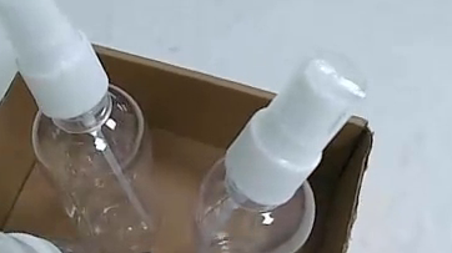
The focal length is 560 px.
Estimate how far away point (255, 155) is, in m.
0.152
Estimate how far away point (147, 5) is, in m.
0.334
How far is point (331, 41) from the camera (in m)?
0.322
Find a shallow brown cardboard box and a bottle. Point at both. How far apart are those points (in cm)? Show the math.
Shallow brown cardboard box: pixel (195, 111), depth ≈ 27.0 cm
Bottle: pixel (91, 148), depth ≈ 18.7 cm
Gap across the image ≈ 4.2 cm
Depth gap = 27.0 - 18.7 = 8.3 cm
Straight-line distance = sqrt(gap across the image^2 + depth gap^2) = sqrt(4.2^2 + 8.3^2) = 9.3 cm
